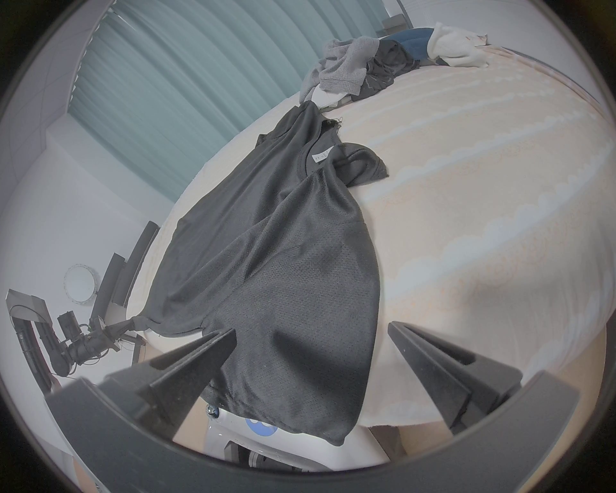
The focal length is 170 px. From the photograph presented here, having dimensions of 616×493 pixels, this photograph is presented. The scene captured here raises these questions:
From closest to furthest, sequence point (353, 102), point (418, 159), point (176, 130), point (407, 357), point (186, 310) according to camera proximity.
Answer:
point (407, 357)
point (418, 159)
point (186, 310)
point (353, 102)
point (176, 130)

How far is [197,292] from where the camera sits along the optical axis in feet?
0.67

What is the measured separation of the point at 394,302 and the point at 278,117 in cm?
72.0

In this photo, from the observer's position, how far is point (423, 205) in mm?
99

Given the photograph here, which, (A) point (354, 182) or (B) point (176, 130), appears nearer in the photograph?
(A) point (354, 182)

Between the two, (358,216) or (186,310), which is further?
(186,310)

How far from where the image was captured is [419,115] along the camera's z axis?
0.15 meters

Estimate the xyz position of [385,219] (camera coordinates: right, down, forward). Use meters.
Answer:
(0.055, -0.019, 0.111)

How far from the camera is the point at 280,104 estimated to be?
2.672ft

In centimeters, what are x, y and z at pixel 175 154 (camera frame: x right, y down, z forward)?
(-153.6, -107.5, 145.3)

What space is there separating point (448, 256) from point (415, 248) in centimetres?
2.0

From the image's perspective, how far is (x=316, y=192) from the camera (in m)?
0.14

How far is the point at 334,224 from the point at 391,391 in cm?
11.2

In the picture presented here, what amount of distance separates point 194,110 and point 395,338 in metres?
2.02

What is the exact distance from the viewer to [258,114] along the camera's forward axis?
4.021 feet

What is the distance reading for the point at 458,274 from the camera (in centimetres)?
6.9

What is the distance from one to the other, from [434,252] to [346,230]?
60 mm

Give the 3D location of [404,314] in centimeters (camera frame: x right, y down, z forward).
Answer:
(5.1, 3.6, 7.7)

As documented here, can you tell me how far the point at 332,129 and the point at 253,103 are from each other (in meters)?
1.50

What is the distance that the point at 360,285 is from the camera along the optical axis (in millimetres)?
98

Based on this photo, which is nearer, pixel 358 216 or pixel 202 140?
pixel 358 216

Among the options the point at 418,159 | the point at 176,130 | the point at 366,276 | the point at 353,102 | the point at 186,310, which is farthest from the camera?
the point at 176,130

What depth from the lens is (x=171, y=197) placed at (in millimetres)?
2021
